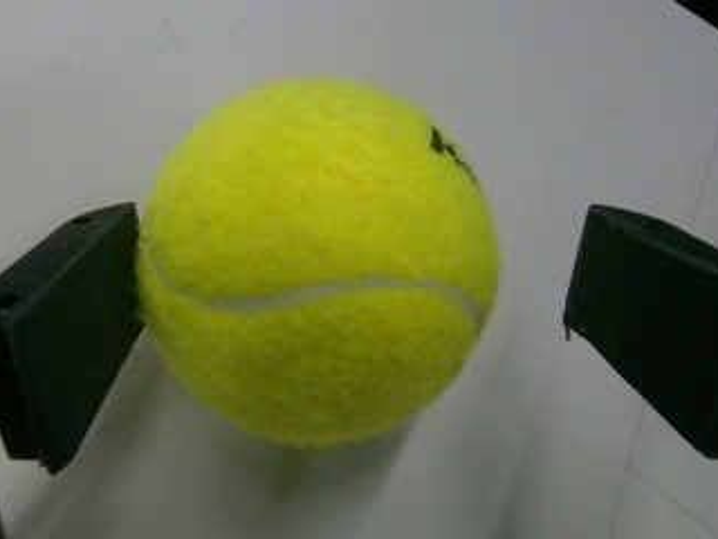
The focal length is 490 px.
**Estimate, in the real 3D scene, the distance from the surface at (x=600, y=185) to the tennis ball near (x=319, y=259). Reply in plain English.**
The distance separating the surface at (x=600, y=185) and the tennis ball near (x=319, y=259) is roughly 15.6 centimetres.

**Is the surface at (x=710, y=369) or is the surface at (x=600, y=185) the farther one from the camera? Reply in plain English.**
Of the surface at (x=710, y=369) and the surface at (x=600, y=185), the one farther from the camera is the surface at (x=600, y=185).

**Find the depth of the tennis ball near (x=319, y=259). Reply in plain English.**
From the viewpoint of this photo, the tennis ball near (x=319, y=259) is 6.4 centimetres away.

